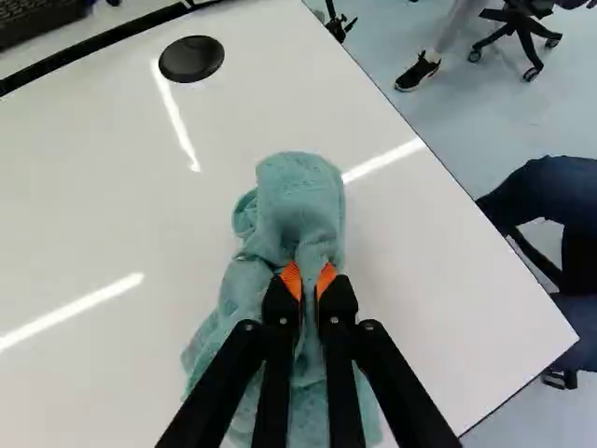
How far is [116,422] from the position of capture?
173mm

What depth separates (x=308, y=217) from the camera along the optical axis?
0.489 feet

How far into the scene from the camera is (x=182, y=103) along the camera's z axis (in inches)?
10.88

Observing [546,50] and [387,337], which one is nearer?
[387,337]

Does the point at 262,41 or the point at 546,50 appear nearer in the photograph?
the point at 262,41

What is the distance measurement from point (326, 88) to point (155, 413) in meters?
0.37

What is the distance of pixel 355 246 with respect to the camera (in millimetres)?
220

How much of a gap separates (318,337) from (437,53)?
161.3 cm

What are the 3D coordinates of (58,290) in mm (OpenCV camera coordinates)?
(-242, 57, 209)

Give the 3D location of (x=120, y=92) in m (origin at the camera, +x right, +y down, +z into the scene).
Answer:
(-0.242, -0.181, 0.283)

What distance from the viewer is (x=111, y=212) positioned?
0.766 feet

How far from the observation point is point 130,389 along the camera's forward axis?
0.596 feet

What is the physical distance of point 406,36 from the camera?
1399mm

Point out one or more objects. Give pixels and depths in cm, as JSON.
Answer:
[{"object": "black disc", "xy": [190, 59], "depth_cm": 29.6}, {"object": "green towel", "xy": [298, 192], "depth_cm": 15.1}, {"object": "table", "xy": [104, 204], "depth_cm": 23.6}]

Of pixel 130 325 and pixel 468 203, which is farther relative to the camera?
pixel 468 203

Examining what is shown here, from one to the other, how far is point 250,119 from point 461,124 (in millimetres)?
1376

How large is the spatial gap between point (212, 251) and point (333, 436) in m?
0.18

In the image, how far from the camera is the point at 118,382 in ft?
0.60
